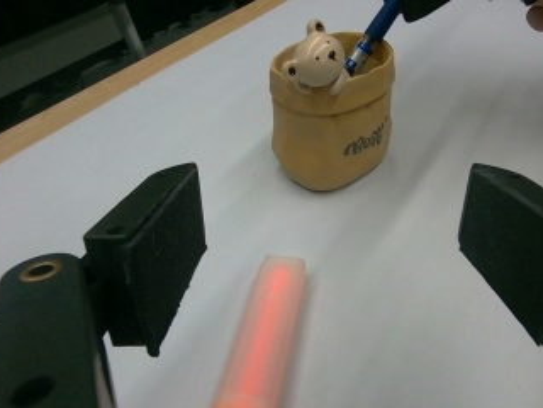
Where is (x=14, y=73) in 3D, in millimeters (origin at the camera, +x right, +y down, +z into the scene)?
(-974, -496, 1498)

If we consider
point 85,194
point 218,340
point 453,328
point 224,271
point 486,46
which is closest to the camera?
point 453,328

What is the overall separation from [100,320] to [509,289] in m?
0.092

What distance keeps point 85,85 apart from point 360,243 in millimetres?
2090

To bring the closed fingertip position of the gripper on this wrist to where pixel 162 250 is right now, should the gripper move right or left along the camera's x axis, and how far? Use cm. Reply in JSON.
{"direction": "left", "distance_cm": 4.0}

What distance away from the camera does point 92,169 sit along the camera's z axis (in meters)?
0.319

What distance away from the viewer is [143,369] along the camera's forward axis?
190 millimetres

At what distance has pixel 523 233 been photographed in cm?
7.8

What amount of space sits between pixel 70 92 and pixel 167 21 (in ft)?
2.600

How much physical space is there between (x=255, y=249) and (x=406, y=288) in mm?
92

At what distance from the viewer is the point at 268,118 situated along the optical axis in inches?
13.00

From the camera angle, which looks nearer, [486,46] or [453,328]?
[453,328]

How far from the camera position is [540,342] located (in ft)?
0.249

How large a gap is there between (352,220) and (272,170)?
0.255 ft

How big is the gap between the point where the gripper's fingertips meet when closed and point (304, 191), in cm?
15.2

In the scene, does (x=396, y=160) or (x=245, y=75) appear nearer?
(x=396, y=160)

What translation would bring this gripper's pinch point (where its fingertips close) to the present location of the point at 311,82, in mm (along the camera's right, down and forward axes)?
(6, -59, 84)

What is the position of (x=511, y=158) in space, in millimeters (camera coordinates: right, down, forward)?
(170, -32, 244)

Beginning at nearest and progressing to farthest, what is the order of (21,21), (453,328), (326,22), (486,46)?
(453,328) < (486,46) < (326,22) < (21,21)

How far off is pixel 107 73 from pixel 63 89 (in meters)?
0.225

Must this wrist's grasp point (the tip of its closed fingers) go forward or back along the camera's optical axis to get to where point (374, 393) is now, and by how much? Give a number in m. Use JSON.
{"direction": "forward", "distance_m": 0.054}

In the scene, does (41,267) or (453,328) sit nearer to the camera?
(41,267)

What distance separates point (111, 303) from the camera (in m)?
0.079

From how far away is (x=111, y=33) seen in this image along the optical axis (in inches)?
67.05

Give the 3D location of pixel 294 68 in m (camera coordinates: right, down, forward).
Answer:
(0.012, -0.069, 0.189)

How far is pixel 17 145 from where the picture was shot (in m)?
0.401

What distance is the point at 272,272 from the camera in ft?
0.648
